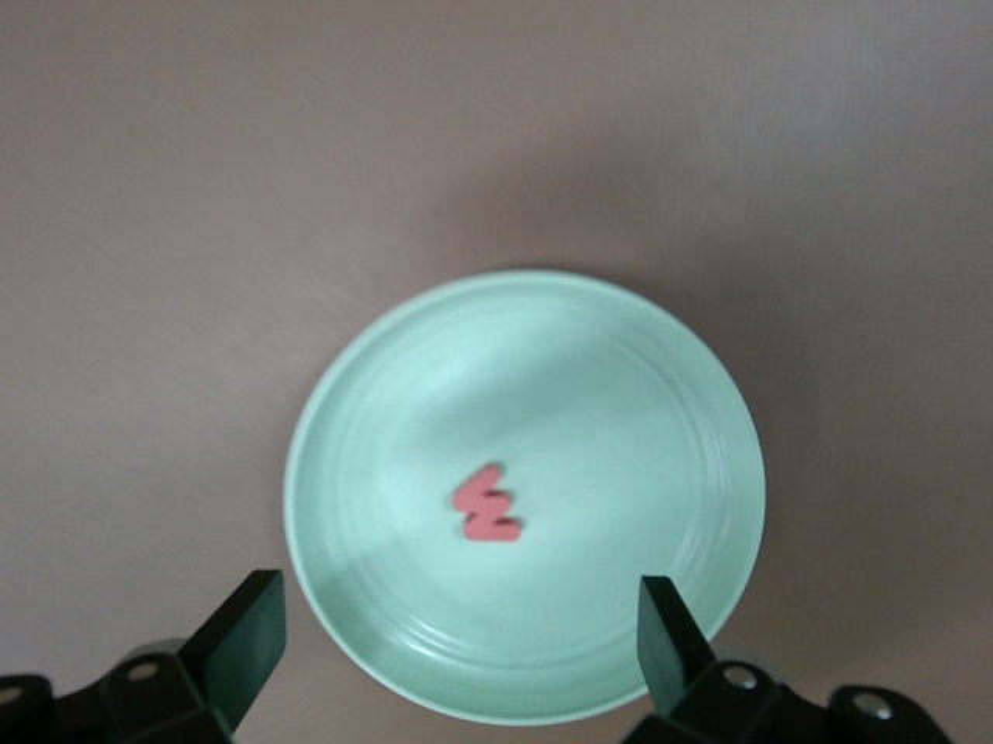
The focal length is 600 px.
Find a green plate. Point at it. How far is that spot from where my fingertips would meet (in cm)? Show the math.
Where the fingertips would meet: pixel (463, 605), depth ≈ 16.4 cm
Green plate: pixel (556, 378), depth ≈ 25.8 cm
Forward = object depth - fingertip depth = 25.8 - 16.4 = 9.4 cm
Right of the fingertips ≈ 3.4 cm
Down from the fingertips ≈ -6.2 cm
Straight-line distance = √(forward² + right² + down²) = √(9.4² + 3.4² + (-6.2)²) = 11.8 cm
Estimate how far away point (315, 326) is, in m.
0.26
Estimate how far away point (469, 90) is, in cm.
24.5
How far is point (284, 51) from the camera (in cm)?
24.0
